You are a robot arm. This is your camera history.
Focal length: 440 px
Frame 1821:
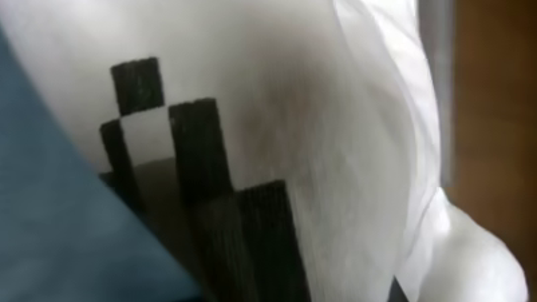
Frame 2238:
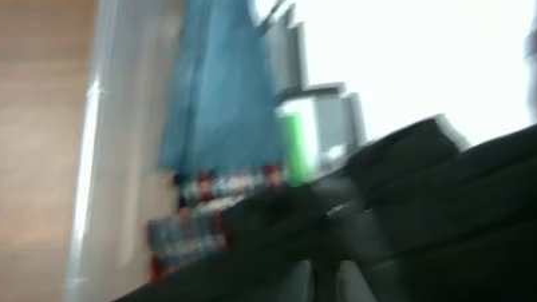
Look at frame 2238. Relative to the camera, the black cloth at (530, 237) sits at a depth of 177 mm.
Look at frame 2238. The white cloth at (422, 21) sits 219 mm from the camera.
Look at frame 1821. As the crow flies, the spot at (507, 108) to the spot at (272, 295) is 488 mm.
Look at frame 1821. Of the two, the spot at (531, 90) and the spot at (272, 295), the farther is the spot at (531, 90).
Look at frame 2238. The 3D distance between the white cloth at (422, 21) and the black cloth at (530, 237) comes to 119 mm.
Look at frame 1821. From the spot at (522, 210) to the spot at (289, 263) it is 516 mm.
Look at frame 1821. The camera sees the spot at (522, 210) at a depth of 485 mm.
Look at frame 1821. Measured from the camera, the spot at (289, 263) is 68 mm away.
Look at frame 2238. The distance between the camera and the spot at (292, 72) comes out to 219 mm.
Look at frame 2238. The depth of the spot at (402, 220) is 179 mm.
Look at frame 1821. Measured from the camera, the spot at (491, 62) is 441 mm away.
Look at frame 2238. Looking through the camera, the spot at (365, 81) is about 214 mm away.
